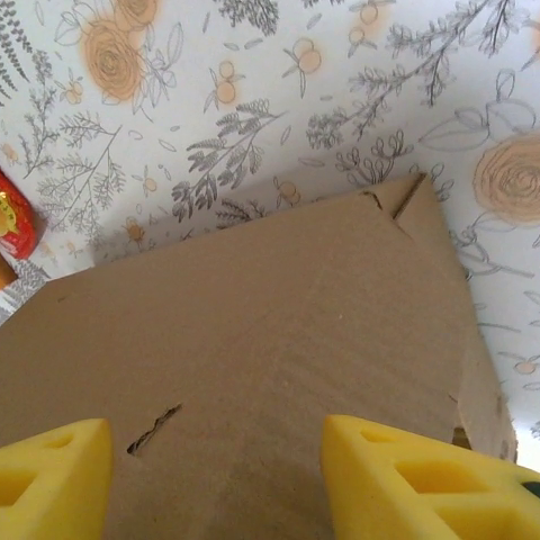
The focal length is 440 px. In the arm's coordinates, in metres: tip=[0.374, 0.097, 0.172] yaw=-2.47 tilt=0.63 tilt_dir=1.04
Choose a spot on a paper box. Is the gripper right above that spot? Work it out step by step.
Paper box: pixel (273, 323)
Going straight down, the gripper lands at: (379, 208)
Offset right in the image: about -0.012 m
Offset up in the image: about -0.015 m
Image right, in the arm's axes = (cos(yaw), sin(yaw)) = (cos(-2.47), sin(-2.47)) = (-0.783, -0.622)
Image up, in the arm's axes = (-sin(yaw), cos(yaw)) = (0.622, -0.783)
Move = offset right * image right + offset up * image up = -0.012 * (-0.783, -0.622) + (-0.015) * (0.622, -0.783) = (0.000, 0.019) m
New position = tip + move = (0.374, 0.097) + (0.000, 0.019) = (0.374, 0.116) m
Length of the move = sqrt(0.000^2 + 0.019^2) = 0.019 m
Lined up (within 0.02 m)? 0.019 < 0.02, so yes
